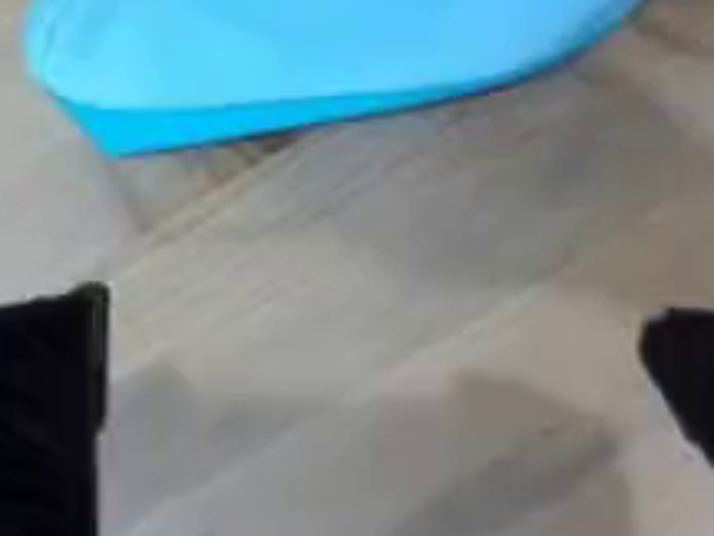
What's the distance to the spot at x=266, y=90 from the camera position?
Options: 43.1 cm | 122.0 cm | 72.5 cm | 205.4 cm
43.1 cm

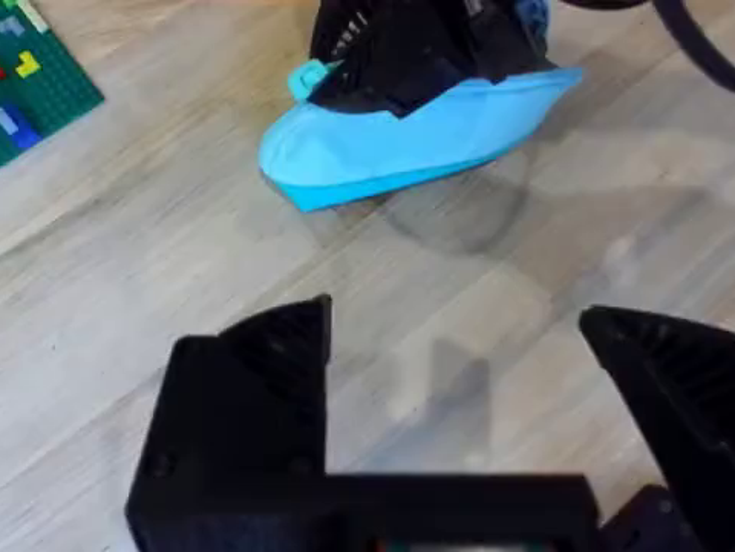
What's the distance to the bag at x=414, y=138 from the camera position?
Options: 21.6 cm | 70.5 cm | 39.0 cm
39.0 cm

